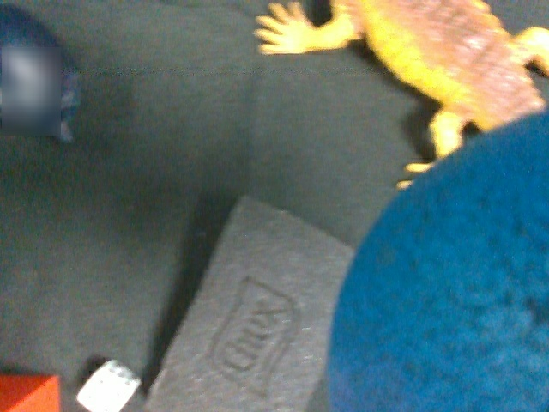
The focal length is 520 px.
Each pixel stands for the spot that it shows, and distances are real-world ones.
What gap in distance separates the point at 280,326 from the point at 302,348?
0.012 metres

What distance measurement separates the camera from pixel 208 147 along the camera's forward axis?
0.753 feet

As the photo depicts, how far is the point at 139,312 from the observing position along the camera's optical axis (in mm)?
230

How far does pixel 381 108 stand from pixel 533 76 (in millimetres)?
67

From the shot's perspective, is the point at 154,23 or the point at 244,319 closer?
the point at 244,319

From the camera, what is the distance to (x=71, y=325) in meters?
0.231

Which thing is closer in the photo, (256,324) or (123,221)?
(256,324)

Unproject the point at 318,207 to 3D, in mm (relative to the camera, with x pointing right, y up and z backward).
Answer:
(19, 0, -229)

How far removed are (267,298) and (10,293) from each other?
11.7 centimetres

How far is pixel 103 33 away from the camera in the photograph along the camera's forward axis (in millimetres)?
230

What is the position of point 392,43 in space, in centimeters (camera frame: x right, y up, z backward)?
(4.6, 6.5, -20.8)

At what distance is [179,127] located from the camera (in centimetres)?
23.0

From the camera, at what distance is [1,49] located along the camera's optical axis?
19.7 cm

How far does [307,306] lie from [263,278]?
0.066ft

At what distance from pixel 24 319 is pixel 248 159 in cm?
12.1

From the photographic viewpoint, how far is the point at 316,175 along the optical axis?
229 mm

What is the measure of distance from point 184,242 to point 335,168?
74mm

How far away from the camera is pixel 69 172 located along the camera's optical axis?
0.230m

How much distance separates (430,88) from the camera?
0.705 ft

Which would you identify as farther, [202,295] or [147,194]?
[147,194]

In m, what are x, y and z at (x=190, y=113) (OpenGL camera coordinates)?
(-0.037, 0.041, -0.230)
